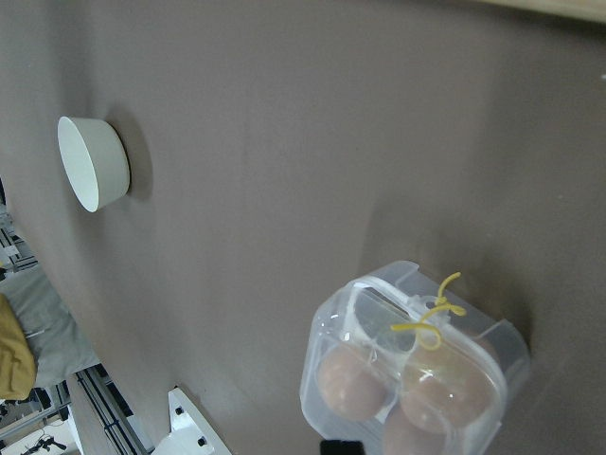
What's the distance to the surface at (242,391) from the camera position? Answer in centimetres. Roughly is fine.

50 cm

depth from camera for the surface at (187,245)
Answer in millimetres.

486 mm

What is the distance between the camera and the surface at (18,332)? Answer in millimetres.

1315 mm

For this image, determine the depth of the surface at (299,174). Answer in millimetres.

313 mm

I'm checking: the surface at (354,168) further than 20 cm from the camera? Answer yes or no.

yes

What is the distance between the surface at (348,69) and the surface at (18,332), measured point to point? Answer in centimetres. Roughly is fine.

144 cm

